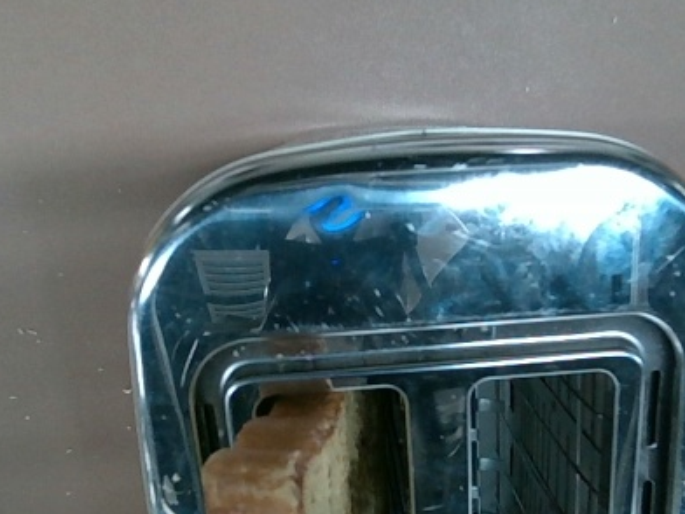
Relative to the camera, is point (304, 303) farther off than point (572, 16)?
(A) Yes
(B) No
B
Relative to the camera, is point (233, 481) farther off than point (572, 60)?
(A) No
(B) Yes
A
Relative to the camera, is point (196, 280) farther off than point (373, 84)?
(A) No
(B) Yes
A
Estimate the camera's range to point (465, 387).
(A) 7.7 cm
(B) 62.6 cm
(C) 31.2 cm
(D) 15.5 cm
D
